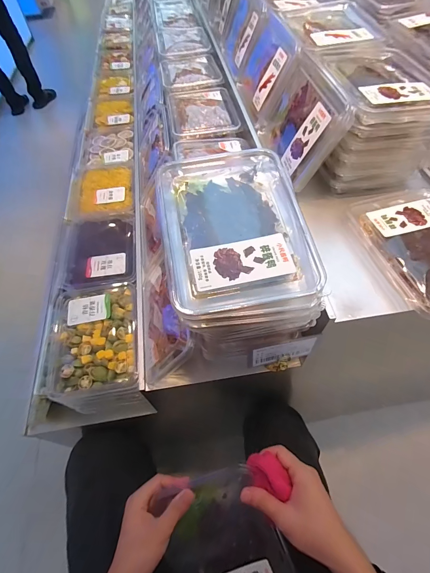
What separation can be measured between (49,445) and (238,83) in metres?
1.241

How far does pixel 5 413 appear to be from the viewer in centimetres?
143.9

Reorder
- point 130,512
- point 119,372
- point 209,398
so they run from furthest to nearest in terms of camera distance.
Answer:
point 209,398
point 119,372
point 130,512

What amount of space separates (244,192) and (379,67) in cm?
36.4

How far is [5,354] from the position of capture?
140.2cm

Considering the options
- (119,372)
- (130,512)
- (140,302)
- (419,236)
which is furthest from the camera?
(140,302)

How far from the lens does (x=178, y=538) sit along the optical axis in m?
0.454

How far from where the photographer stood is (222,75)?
2.506 feet

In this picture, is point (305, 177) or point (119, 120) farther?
point (119, 120)

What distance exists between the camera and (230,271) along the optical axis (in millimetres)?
301

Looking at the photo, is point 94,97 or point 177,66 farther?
point 94,97

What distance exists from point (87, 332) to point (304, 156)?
1.556ft

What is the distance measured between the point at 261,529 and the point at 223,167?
1.577 ft

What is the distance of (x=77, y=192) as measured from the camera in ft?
2.542

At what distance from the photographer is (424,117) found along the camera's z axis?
0.418 m

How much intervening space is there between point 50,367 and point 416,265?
0.584 m

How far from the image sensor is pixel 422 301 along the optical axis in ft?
1.219

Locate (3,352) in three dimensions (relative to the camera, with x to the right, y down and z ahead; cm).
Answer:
(-98.2, 30.7, 139.2)

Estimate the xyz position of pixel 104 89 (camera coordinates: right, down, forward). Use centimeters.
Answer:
(-40.7, -72.5, 110.6)

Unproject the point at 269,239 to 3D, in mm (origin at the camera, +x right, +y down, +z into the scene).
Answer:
(58, -50, 318)

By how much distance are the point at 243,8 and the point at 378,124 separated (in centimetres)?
54.1

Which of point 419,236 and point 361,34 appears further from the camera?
point 361,34

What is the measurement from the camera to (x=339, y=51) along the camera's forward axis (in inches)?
20.77
